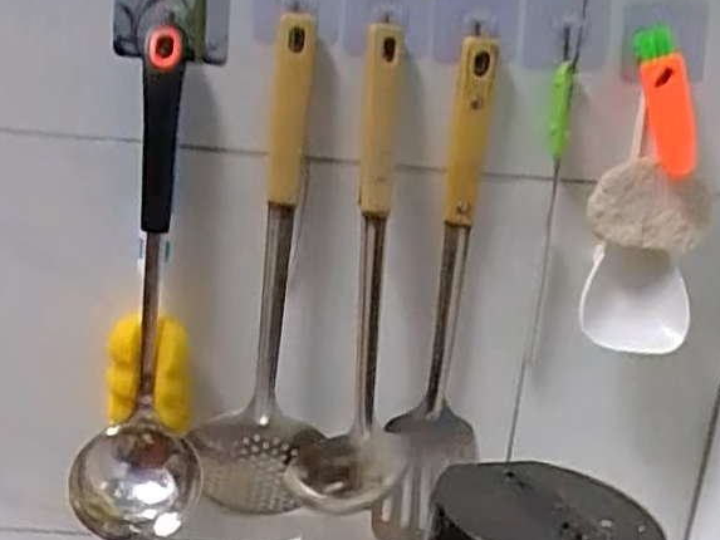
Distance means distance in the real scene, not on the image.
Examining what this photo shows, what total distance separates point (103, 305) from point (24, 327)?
69mm

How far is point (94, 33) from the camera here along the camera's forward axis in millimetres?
541

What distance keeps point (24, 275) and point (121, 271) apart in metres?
0.076

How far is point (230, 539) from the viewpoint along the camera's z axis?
25.59 inches

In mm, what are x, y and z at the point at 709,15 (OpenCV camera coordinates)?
(226, -165, 567)

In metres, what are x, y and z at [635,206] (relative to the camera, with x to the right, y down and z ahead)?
(0.180, -0.041, 0.568)

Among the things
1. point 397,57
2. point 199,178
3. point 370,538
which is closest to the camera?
point 397,57

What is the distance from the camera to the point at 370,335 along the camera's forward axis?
69.9cm

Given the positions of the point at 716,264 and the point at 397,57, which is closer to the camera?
the point at 397,57

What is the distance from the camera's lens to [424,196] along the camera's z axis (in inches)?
24.84

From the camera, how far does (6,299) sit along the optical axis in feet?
1.939

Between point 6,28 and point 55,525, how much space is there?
36.3 cm

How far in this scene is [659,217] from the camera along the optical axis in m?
0.568

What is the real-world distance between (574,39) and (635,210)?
5.19 inches

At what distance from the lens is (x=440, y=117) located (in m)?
0.580

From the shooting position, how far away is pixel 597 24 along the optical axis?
599mm

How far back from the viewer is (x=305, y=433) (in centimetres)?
57.1

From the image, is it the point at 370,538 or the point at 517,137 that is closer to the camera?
the point at 517,137

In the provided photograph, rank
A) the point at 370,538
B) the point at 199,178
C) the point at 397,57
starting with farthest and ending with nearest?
the point at 370,538 > the point at 199,178 > the point at 397,57

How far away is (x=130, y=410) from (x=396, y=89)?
28.4 cm

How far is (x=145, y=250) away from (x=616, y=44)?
342mm

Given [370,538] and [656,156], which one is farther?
[370,538]

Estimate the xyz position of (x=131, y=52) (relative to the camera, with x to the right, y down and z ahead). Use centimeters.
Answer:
(-14.6, -13.9, 53.9)
